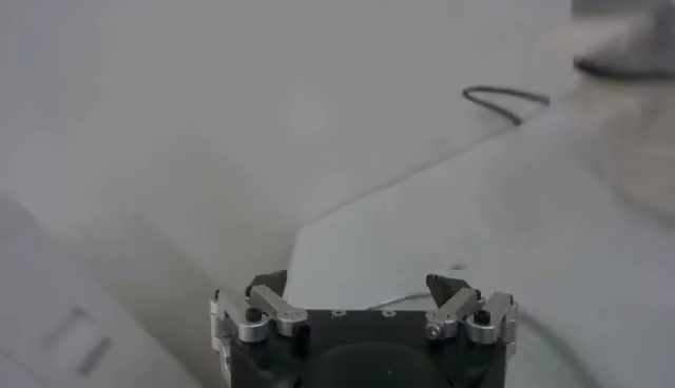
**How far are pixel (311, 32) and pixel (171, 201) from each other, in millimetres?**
approx 411mm

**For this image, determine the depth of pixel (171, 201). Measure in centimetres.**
Approximately 67.3cm.

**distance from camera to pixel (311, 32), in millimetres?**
Looks like 554mm.

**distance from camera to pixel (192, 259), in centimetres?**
Roughly 72.3cm.

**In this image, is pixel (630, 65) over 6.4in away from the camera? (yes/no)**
Yes

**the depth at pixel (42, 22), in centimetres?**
Close to 54.7cm.

